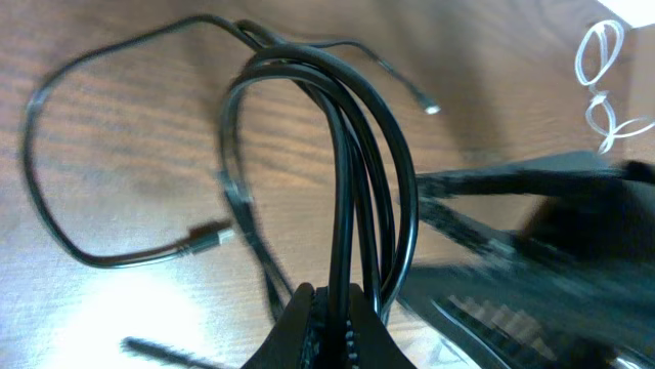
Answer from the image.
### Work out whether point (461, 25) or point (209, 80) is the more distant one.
Point (461, 25).

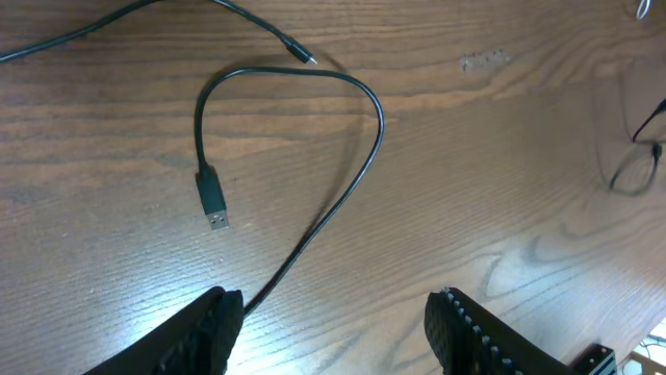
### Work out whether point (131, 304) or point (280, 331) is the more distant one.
Point (280, 331).

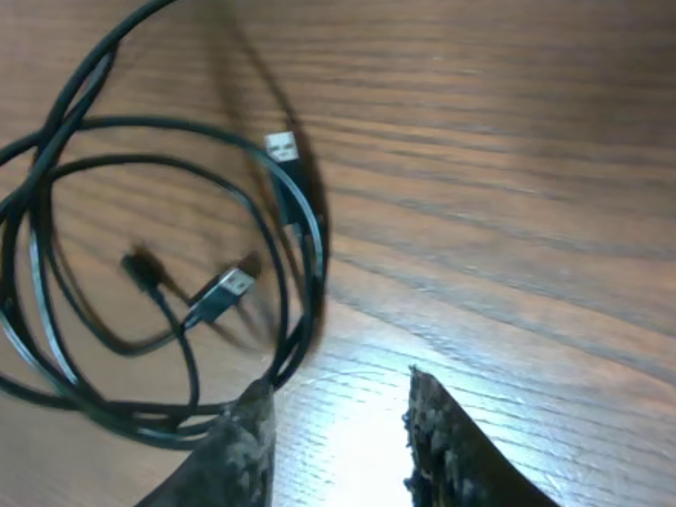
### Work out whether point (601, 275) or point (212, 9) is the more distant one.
Point (212, 9).

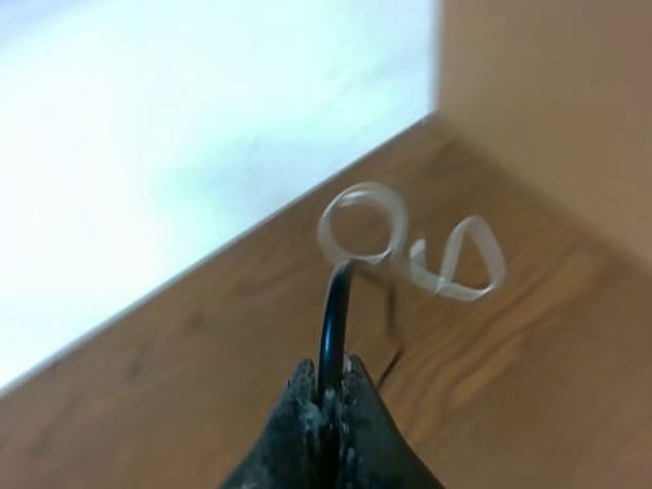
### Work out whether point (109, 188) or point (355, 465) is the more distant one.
Point (109, 188).

